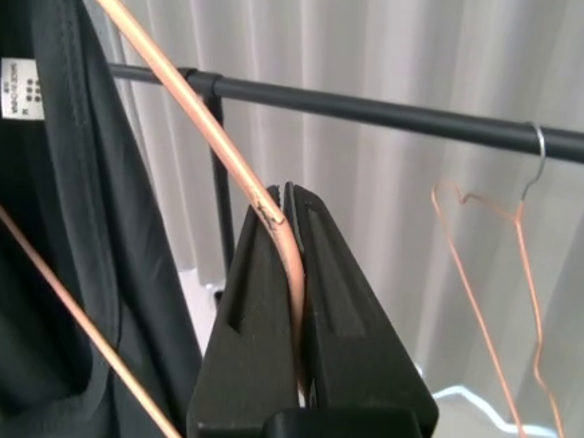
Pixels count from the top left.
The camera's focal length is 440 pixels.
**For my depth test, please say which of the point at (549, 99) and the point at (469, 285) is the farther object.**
The point at (469, 285)

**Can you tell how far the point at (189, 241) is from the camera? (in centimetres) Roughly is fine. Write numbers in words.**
One hundred seventy-four centimetres

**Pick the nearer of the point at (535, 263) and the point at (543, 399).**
The point at (535, 263)

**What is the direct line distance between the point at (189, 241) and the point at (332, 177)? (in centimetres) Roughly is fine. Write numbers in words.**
Seventy-seven centimetres

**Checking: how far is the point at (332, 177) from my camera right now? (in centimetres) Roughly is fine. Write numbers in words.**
One hundred twenty-three centimetres

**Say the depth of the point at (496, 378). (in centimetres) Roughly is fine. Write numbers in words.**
One hundred twenty-seven centimetres

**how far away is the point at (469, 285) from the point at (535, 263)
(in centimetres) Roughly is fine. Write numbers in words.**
Seventeen centimetres

